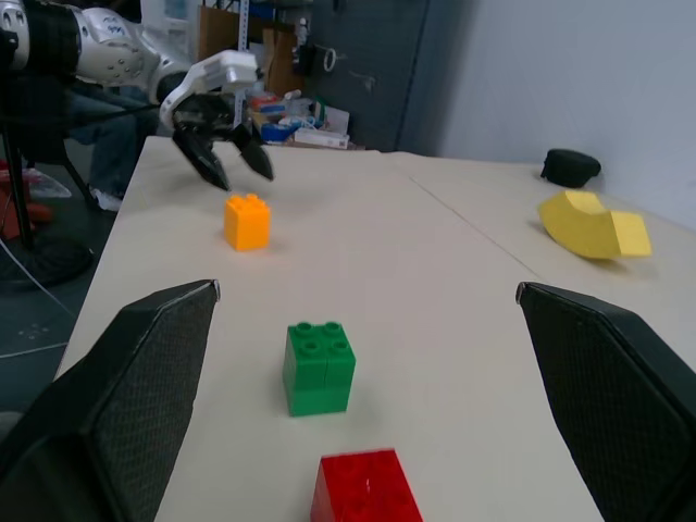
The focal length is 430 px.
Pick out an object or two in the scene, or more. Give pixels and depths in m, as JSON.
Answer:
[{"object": "red cube", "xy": [363, 491], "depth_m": 0.153}]

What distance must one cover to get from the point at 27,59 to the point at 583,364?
454mm

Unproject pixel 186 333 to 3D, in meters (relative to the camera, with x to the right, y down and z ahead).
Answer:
(-0.030, 0.014, 0.081)

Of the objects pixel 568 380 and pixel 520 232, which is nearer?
pixel 568 380

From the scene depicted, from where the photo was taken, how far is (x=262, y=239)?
0.379 m

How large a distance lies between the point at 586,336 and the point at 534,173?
86.6 centimetres

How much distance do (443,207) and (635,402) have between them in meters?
0.517

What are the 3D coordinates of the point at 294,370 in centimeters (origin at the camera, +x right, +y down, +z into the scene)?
(-2.5, 5.6, 21.3)

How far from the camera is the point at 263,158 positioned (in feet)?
1.543

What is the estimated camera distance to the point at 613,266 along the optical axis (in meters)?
0.477

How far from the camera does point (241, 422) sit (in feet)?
0.702

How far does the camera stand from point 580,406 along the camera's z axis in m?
0.076

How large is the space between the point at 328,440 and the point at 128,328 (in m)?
0.168

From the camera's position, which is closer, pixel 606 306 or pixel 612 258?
pixel 606 306

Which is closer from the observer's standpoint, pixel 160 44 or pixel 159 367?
pixel 159 367

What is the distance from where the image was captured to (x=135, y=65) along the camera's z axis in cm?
40.9

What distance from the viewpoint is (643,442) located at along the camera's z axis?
0.061 meters

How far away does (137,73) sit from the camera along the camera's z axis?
418 millimetres
